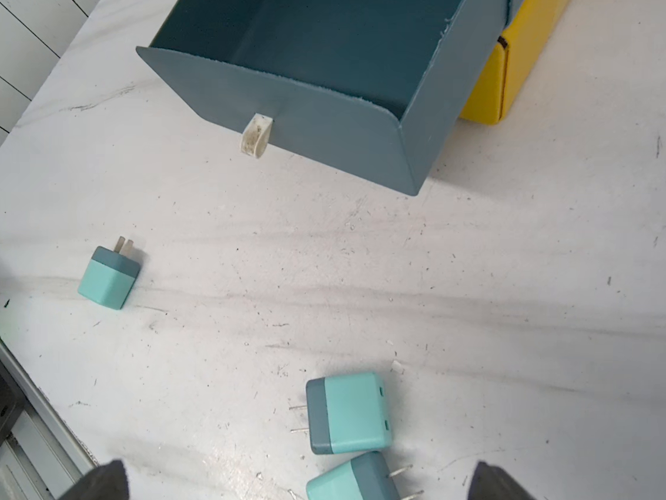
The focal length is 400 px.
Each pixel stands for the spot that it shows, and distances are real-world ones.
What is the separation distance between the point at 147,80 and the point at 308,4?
286 millimetres

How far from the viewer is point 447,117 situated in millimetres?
203

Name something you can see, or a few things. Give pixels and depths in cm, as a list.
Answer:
- lone plug [110,277]: 33.8 cm
- marbled white bench [602,337]: 23.2 cm

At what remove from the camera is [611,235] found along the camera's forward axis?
251 millimetres

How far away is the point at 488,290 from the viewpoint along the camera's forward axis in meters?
0.260

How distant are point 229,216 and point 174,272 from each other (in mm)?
69

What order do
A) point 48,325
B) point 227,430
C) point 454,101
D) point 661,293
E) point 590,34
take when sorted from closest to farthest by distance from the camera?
point 454,101, point 661,293, point 227,430, point 590,34, point 48,325

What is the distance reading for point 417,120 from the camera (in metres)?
0.174

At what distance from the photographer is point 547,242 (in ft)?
0.853

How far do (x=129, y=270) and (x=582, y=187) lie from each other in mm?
359

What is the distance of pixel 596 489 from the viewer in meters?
0.208

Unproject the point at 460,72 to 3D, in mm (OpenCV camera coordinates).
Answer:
(59, -77, 194)

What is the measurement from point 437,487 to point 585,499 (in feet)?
0.234

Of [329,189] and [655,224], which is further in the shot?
[329,189]

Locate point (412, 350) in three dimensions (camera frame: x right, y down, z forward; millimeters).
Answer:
(50, 61, 261)

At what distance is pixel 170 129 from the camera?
0.424 metres

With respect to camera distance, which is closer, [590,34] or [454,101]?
[454,101]

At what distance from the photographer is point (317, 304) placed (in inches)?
11.52
